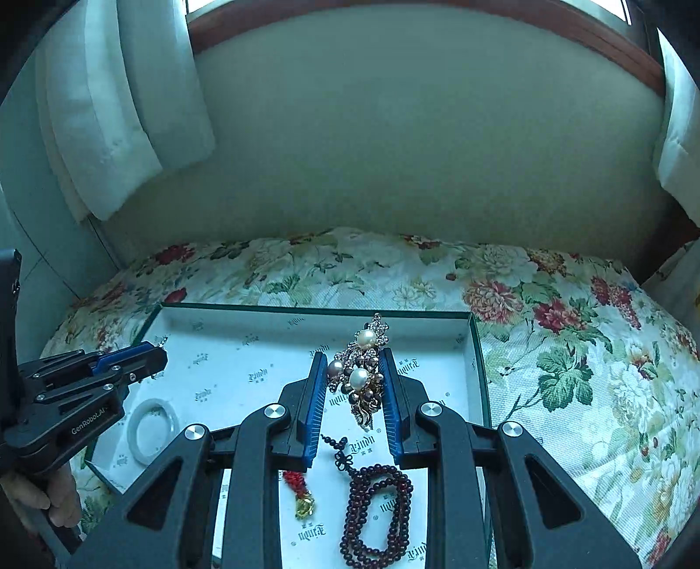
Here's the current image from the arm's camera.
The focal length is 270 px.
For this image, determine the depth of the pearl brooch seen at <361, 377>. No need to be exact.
approx. 0.11 m
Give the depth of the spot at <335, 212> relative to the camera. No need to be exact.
approx. 0.42 m
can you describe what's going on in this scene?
a black gripper with blue pads is holding up a sparkly piece of jewelry over a shallow box with a white lining. other jewelry, like a string of dark red beads and a pale bangle, is lying in the box. it all sits on a floral cloth, with a plain wall and light curtains behind.
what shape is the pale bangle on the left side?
it's a round ring with an open middle.
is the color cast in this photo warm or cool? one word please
cool
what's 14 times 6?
it's 84
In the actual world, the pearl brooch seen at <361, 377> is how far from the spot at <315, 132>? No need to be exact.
approx. 0.36 m
